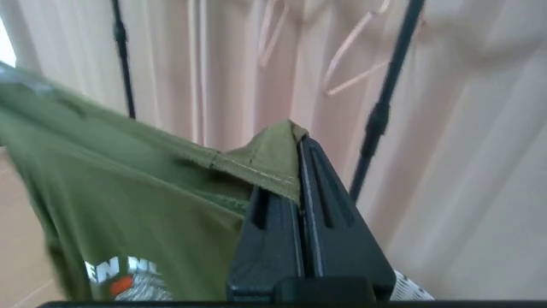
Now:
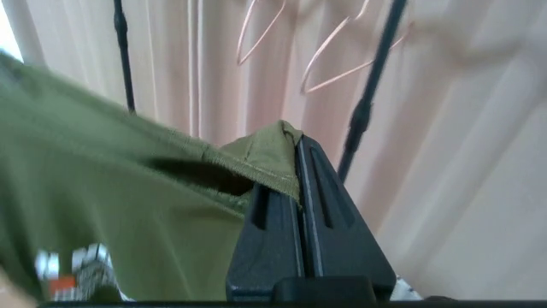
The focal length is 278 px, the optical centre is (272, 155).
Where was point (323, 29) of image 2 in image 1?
[332, 30]
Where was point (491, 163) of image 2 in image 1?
[509, 165]
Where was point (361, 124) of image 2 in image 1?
[378, 127]
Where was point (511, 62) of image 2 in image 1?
[530, 59]
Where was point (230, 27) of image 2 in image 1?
[234, 32]
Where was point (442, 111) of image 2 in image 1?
[456, 112]
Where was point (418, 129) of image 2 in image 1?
[431, 132]
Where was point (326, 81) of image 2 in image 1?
[335, 85]
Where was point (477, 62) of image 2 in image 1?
[493, 61]
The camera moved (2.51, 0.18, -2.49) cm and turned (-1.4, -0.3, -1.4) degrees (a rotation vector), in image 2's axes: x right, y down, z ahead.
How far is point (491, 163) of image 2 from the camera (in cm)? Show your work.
Match in image 1: (509, 165)
Lens distortion: small
Without the rotation = (509, 165) rotated by (1.4, 0.3, 1.4) degrees = (511, 164)
Parallax in x = 511 - 491 = 20 px
Pixels from centre = 511 - 272 = 239 px
Depth = (focal length · move right - pixels from centre · move ahead) / parallax = (278 · 2.51 - 239 · (-2.49)) / 20 = (697.78 - (-595.11)) / 20 = 1292.89 / 20 = 64.6 cm
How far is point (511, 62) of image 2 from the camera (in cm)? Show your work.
Match in image 1: (530, 59)
Lens distortion: small
Without the rotation = (530, 59) rotated by (1.4, 0.3, 1.4) degrees = (537, 57)
Parallax in x = 537 - 511 = 26 px
Pixels from centre = 537 - 272 = 265 px
Depth = (focal length · move right - pixels from centre · move ahead) / parallax = (278 · 2.51 - 265 · (-2.49)) / 26 = (697.78 - (-659.85)) / 26 = 1357.63 / 26 = 52.2 cm
